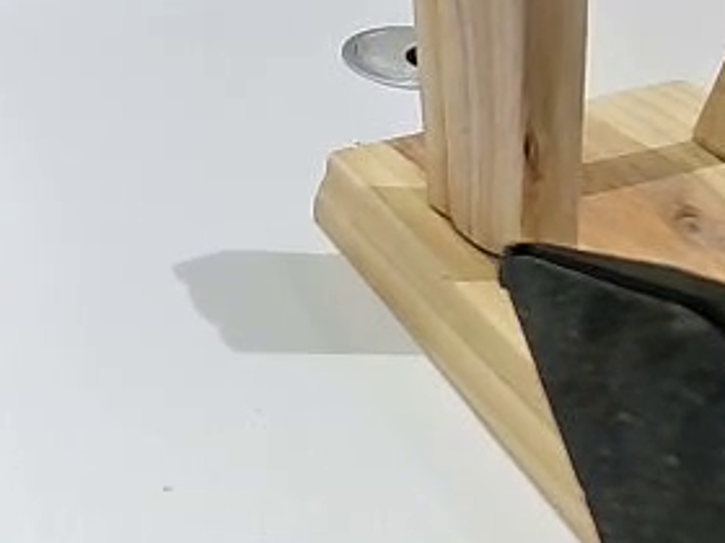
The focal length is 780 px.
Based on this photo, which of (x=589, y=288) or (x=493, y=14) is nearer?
(x=589, y=288)

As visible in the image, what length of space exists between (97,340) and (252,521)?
0.073 m

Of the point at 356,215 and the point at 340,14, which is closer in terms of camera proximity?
the point at 356,215

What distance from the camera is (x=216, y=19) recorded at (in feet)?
1.352

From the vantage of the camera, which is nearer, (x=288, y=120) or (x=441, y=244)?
(x=441, y=244)

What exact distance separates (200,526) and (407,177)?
0.130 metres

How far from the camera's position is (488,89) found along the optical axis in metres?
0.207

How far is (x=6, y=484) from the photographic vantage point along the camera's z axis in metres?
0.177

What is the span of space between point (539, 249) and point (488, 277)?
130 millimetres

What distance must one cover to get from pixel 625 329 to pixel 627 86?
0.337m

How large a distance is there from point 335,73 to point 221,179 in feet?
0.355

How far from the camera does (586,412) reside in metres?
0.090

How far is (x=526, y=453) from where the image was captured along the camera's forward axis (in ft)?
0.666

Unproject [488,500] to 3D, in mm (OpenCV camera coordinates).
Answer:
(28, 54, 199)

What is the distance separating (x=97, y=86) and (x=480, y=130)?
0.203 meters

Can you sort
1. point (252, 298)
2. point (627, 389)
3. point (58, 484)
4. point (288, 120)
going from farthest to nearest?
point (288, 120) > point (252, 298) > point (58, 484) > point (627, 389)

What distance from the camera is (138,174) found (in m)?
0.291

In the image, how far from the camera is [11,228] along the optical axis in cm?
25.4

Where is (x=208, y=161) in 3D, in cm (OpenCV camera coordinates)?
(-6.0, -4.4, 30.4)

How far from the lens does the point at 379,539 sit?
0.185 metres

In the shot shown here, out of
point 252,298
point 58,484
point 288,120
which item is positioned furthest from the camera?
point 288,120

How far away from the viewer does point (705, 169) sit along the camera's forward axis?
0.294 meters

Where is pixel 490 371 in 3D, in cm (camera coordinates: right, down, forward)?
(3.1, 2.5, 21.2)
